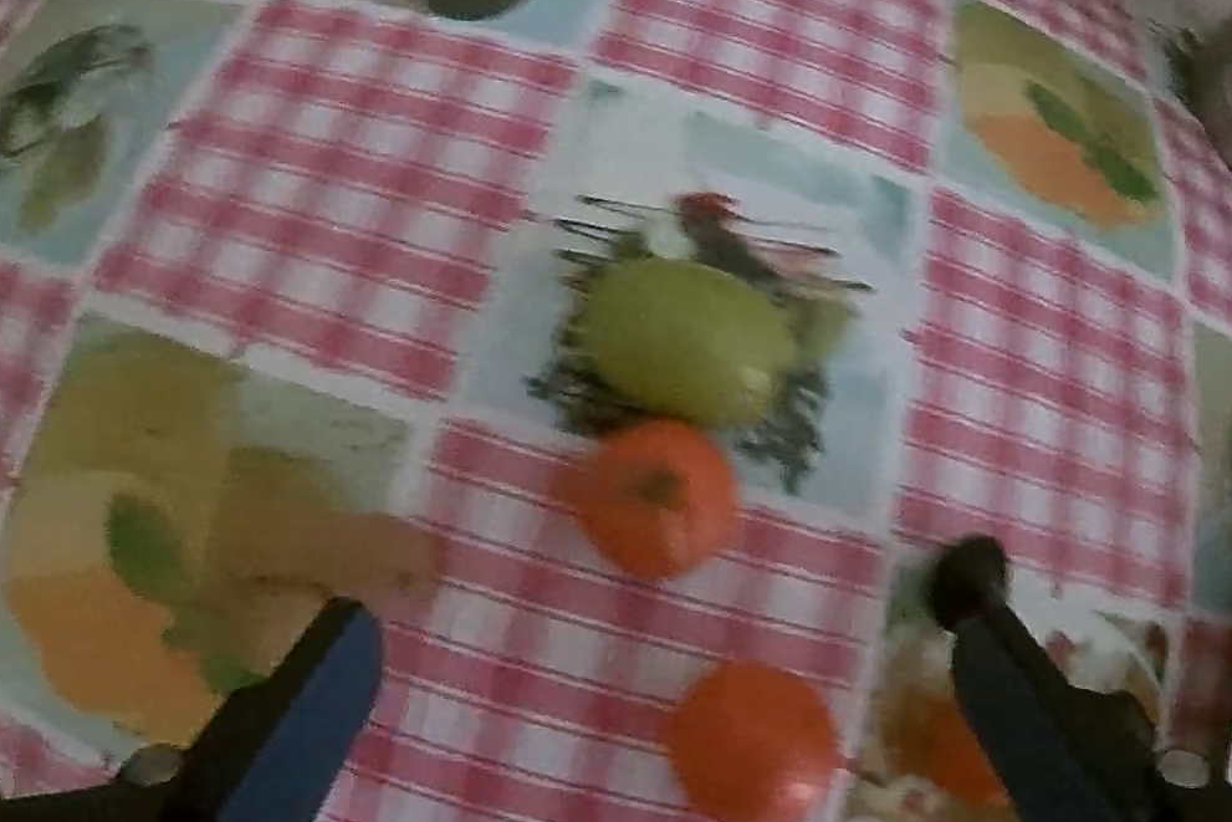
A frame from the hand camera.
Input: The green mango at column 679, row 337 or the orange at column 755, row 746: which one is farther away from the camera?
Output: the green mango
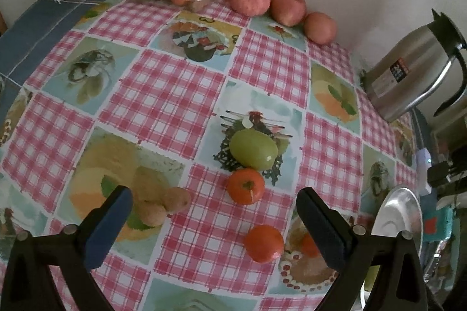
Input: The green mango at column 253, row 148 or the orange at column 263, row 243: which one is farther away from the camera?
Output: the green mango
